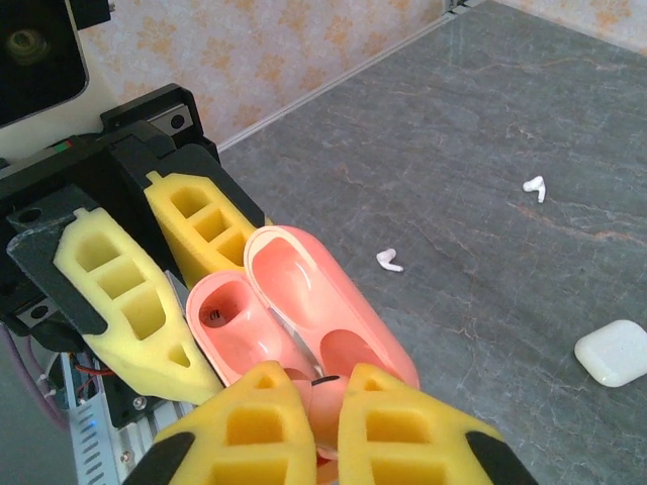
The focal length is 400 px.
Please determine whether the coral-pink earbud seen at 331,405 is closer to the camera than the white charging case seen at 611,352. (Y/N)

Y

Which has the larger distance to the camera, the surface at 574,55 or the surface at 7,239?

surface at 574,55

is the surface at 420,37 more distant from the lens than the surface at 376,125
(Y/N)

Y

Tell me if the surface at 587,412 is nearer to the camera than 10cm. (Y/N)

N

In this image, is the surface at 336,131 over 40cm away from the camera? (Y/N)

Y

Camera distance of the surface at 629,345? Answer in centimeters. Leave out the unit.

32.8

